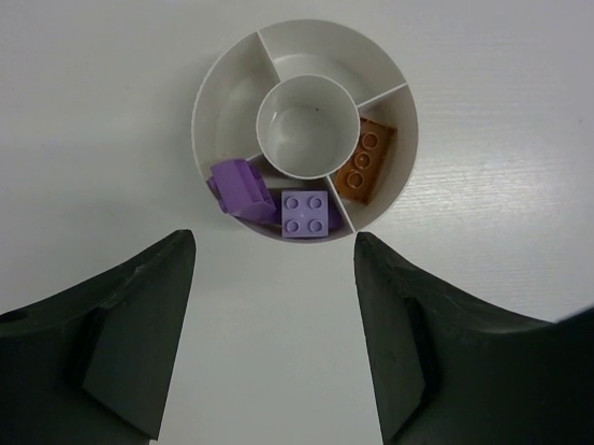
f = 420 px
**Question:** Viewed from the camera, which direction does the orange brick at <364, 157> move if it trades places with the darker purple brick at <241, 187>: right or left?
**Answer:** left

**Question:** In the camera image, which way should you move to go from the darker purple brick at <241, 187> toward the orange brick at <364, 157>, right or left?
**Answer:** right

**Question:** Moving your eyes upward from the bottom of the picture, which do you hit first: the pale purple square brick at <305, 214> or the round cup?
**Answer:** the pale purple square brick

